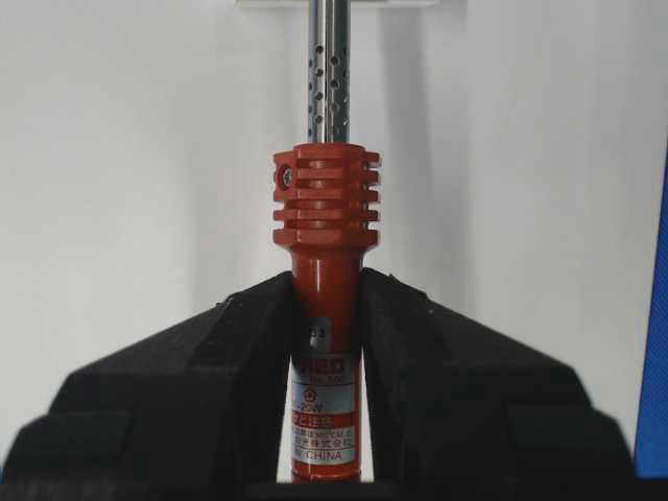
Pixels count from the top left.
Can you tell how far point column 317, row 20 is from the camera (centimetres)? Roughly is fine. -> 15 centimetres
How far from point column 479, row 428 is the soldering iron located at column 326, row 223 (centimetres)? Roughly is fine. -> 8 centimetres
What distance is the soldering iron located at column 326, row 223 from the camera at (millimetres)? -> 147 millimetres
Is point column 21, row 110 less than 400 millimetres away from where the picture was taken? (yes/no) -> yes
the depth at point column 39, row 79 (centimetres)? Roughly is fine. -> 19 centimetres
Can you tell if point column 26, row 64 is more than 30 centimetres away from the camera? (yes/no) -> no
